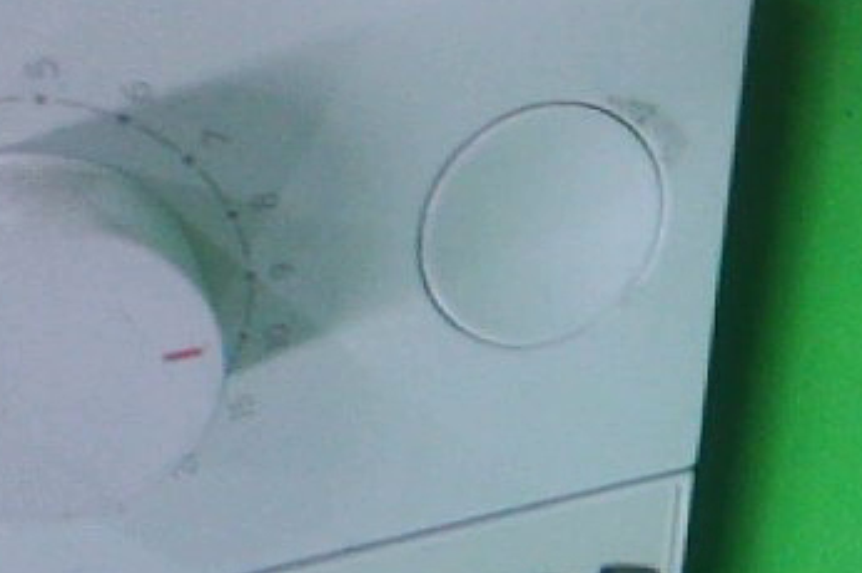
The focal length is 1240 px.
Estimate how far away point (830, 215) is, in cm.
17.7
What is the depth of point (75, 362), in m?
0.129
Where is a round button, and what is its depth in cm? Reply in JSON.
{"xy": [541, 222], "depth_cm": 15.8}
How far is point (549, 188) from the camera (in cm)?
15.6
